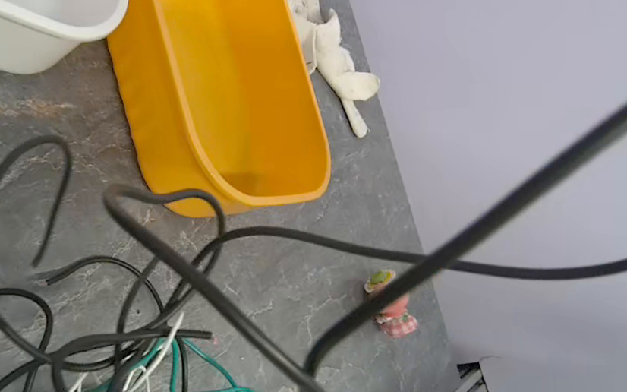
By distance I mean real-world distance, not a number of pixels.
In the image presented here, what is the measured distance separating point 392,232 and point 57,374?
47.3 centimetres

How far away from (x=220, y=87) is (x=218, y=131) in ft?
0.140

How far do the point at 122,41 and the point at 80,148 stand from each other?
0.241 ft

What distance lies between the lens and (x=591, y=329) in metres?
0.698

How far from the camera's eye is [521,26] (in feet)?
2.380

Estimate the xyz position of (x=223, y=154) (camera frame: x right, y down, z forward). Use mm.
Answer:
(-76, -31, 417)

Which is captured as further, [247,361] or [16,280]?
[247,361]

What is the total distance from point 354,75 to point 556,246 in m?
0.314

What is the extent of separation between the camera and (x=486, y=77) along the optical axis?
74.4 centimetres

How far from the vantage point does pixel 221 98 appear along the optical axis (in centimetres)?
43.8

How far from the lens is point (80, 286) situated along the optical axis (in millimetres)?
270

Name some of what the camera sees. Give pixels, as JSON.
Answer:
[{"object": "black cable", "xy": [554, 273]}]

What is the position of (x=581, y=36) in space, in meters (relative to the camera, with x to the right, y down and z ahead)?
(0.290, -0.166, 0.700)

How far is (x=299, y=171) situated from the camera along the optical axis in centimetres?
43.0

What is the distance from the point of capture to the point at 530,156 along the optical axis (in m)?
0.721

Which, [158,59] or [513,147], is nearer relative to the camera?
[158,59]

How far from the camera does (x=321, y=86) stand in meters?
0.615

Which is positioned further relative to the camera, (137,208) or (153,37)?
(137,208)
